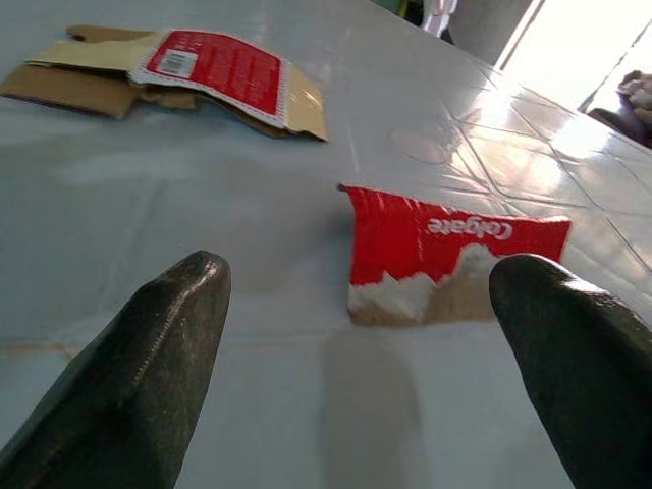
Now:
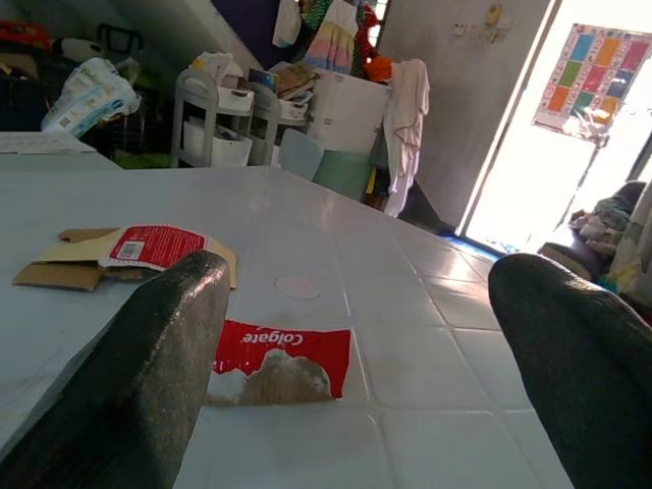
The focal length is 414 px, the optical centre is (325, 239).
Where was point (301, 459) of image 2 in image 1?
hidden
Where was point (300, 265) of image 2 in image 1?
[408, 114]
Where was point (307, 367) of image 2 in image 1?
hidden
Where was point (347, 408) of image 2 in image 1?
hidden
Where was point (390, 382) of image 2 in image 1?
hidden
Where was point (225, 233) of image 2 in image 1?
[303, 61]
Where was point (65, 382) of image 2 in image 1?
on the gripper
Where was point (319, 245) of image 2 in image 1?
[418, 88]
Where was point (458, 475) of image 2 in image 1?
out of view
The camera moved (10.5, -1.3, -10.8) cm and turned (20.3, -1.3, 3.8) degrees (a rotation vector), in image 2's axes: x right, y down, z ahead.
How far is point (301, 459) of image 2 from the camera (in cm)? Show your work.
In image 1: hidden, so can't triangulate
Depth by eye ≈ 23.5 cm
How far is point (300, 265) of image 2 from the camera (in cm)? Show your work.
In image 1: (408, 114)
Lens distortion: small
Without the rotation = (408, 114) rotated by (-20.3, 1.3, -3.8) degrees = (411, 259)
Shift in x = 411 - 300 = 111 px
Pixels from centre = 411 - 325 = 86 px
Depth = (focal length × move right - pixels from centre × move ahead) / shift = (414 × 10.5 - 86 × (-10.8)) / 111 = (4347 - (-928.8)) / 111 = 5275.8 / 111 = 47.5 cm
